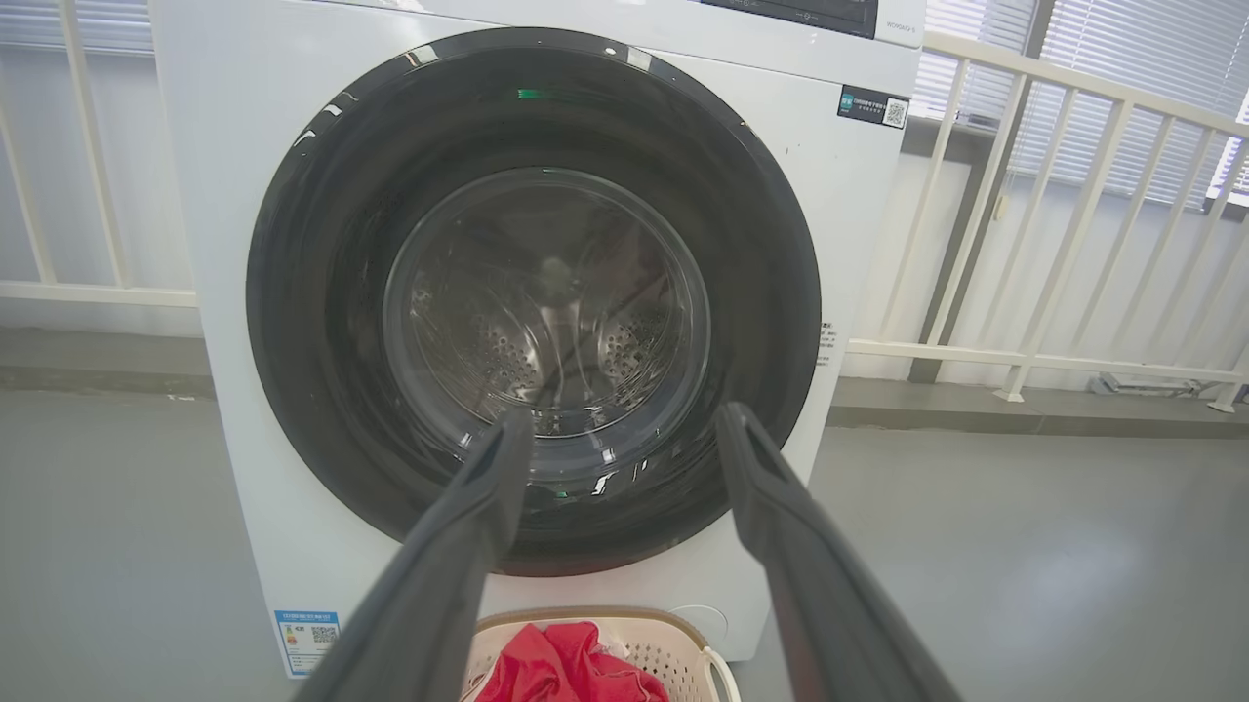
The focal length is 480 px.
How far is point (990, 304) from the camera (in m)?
1.580
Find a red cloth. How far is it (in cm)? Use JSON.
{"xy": [552, 666], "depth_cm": 47.5}
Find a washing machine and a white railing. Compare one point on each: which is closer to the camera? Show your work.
Washing machine: at (535, 196), depth: about 42.0 cm
White railing: at (969, 52), depth: about 124.1 cm
Depths: 42.0 < 124.1
Closer: washing machine
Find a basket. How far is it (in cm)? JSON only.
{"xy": [669, 651], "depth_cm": 57.0}
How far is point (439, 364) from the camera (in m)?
0.473
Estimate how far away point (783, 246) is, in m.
0.419
